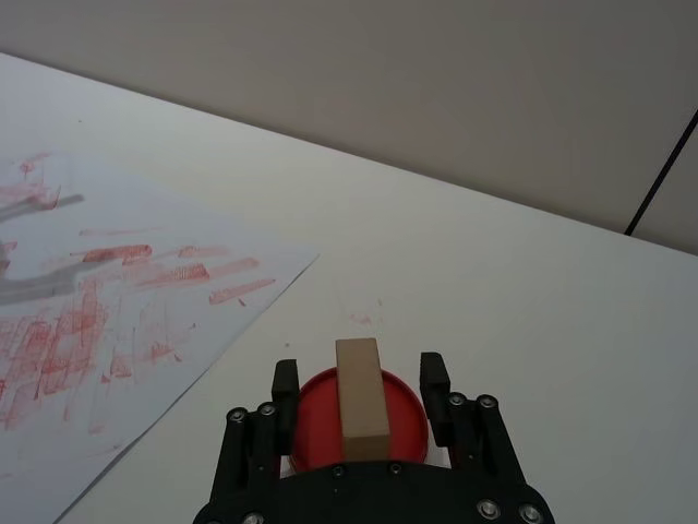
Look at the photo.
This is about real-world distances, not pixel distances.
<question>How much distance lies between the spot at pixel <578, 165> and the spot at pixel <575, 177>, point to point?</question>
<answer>1.1 cm</answer>
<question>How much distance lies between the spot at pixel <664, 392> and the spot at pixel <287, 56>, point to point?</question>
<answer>40.2 cm</answer>
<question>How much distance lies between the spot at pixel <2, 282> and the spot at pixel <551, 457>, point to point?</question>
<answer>32.9 cm</answer>
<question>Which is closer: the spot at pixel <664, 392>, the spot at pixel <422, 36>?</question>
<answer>the spot at pixel <664, 392></answer>
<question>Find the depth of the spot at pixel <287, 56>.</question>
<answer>41.2 cm</answer>
